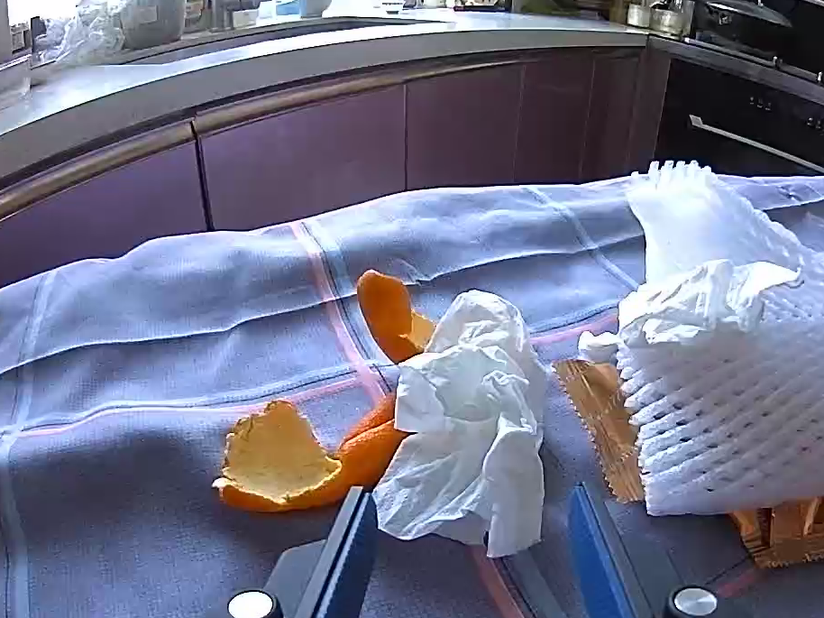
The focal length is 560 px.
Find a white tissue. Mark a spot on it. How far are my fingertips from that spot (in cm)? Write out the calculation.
Where the fingertips would meet: at (469, 501), depth ≈ 13.1 cm
White tissue: at (467, 476), depth ≈ 16.9 cm
Ahead = object depth − fingertip depth = 16.9 − 13.1 = 3.8 cm
Right of the fingertips ≈ -0.1 cm
Down from the fingertips ≈ 0.2 cm
Straight-line distance = √(ahead² + right² + down²) = √(3.8² + (-0.1)² + 0.2²) = 3.8 cm
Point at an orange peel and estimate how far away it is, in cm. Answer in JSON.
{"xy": [402, 334], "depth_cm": 22.0}
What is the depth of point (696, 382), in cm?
18.2
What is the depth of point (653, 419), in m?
0.18
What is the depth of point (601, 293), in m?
0.30
